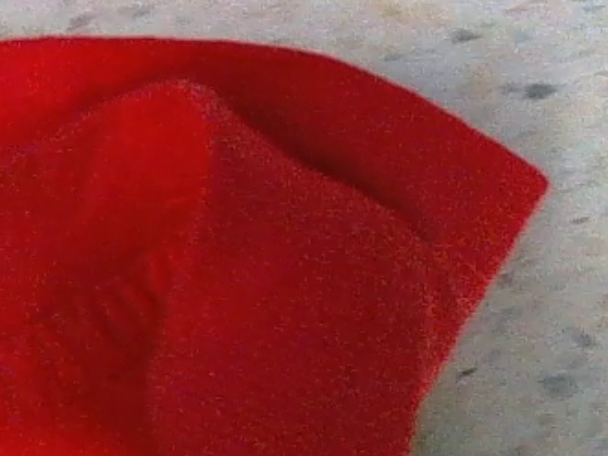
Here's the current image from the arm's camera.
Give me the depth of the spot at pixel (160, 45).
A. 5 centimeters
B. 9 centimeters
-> B
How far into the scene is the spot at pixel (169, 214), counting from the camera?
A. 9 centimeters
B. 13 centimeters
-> A
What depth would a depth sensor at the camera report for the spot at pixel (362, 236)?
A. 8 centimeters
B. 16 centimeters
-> A
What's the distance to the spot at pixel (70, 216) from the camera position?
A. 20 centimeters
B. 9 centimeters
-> B
